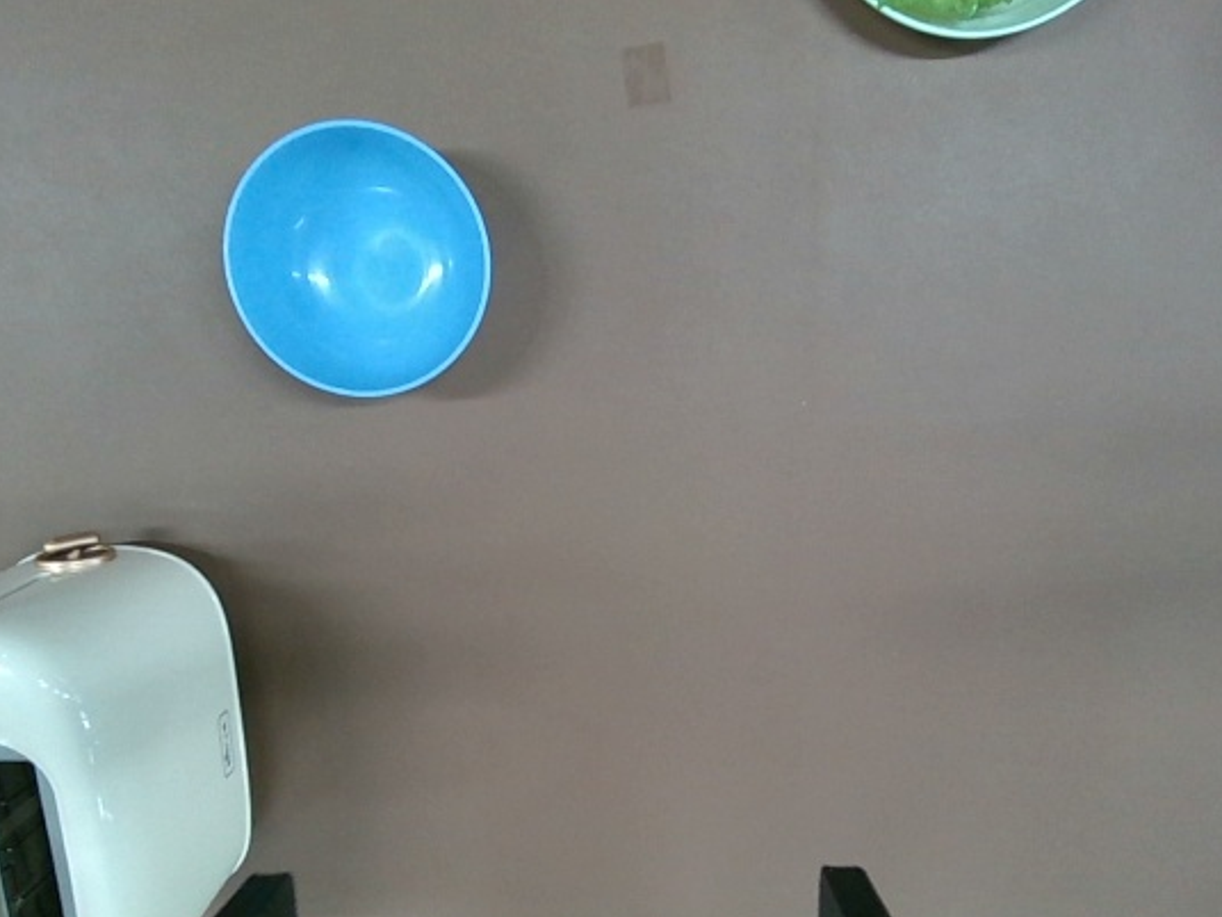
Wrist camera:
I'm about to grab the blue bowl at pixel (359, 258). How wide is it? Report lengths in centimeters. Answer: 13.7 centimetres
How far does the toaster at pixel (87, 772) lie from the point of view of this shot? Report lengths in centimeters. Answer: 39.9 centimetres
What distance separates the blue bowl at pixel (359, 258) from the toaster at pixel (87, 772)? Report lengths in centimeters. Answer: 29.6 centimetres
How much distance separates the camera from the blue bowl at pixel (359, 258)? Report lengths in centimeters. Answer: 49.2 centimetres
